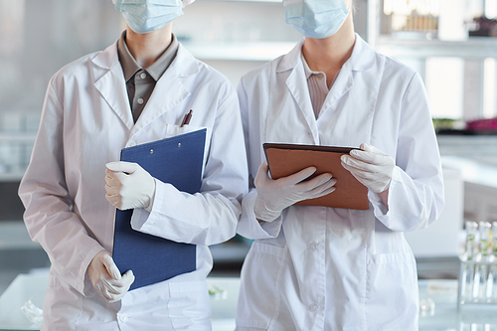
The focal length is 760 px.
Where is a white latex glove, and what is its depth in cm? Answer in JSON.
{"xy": [287, 191], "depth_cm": 152.0}
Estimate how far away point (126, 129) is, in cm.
159.3
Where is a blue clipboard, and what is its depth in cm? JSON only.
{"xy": [148, 247], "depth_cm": 155.6}
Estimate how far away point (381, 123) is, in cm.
158.4
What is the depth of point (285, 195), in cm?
152.9
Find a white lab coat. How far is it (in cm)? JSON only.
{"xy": [338, 240], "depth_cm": 158.2}
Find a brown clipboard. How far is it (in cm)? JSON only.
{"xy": [323, 164], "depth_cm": 147.3}
